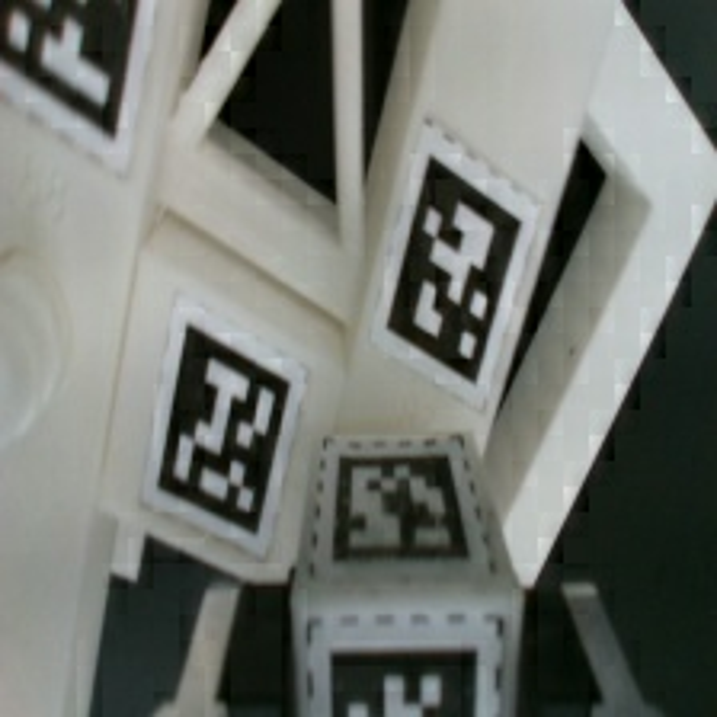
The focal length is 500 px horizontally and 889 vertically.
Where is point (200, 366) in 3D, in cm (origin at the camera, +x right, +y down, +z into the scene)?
(-3.2, 0.2, 9.9)

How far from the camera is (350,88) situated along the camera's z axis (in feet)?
0.323

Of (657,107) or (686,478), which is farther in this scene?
(686,478)

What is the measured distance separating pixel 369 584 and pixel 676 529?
224 millimetres

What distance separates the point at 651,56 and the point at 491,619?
0.144 metres

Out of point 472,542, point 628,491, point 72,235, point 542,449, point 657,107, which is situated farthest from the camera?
point 628,491

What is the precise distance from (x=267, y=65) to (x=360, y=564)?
130mm

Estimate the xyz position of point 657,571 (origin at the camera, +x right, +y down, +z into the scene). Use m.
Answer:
(0.138, 0.058, 0.239)

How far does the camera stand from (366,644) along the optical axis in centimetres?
6.6

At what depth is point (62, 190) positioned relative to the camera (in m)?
0.089

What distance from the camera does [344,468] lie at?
0.082m

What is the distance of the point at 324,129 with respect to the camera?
0.581 ft

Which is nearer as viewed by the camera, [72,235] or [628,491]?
[72,235]

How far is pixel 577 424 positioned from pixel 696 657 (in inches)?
5.33

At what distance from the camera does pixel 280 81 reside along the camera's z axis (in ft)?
0.566

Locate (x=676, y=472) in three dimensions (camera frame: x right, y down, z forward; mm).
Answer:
(140, 30, 227)

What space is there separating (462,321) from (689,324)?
0.161 m

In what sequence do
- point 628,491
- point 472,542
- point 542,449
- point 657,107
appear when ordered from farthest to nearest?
point 628,491
point 542,449
point 657,107
point 472,542

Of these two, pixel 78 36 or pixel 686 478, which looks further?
pixel 686 478

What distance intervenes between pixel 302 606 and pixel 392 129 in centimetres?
6.1

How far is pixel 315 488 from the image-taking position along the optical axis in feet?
0.256

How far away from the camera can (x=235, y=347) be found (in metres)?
0.099

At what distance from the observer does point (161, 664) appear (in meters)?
0.231
